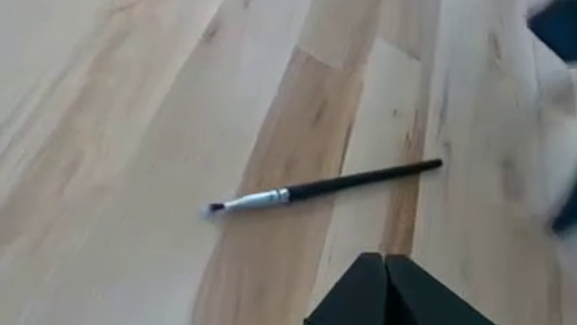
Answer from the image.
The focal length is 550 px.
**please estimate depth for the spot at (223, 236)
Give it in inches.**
8.7 inches

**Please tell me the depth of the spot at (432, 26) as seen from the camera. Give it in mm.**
380 millimeters

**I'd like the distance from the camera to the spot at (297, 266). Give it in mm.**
226 millimeters

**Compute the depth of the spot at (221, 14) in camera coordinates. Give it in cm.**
29.0 centimeters

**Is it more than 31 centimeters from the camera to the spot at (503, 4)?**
yep

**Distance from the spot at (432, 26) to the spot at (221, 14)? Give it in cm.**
16.3 centimeters

